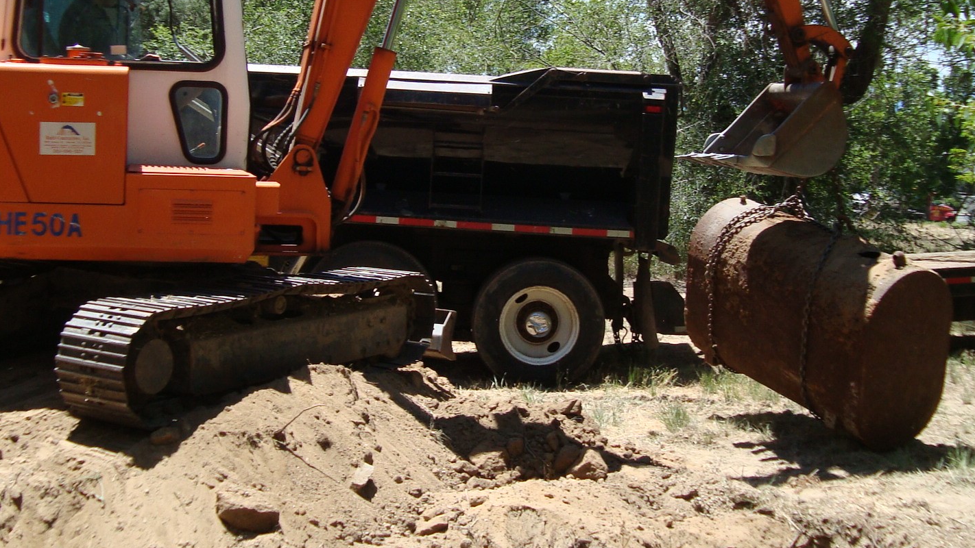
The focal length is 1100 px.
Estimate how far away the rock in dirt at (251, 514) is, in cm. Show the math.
Edges: (215, 508), (279, 516)
Physical size ≈ 25.3 cm
Apparent size = √((279 - 215)² + (516 - 508)²) = 64 px
Depth = focal length · physical size / apparent size = 1100 · 25.3 / 64 = 434.8 cm
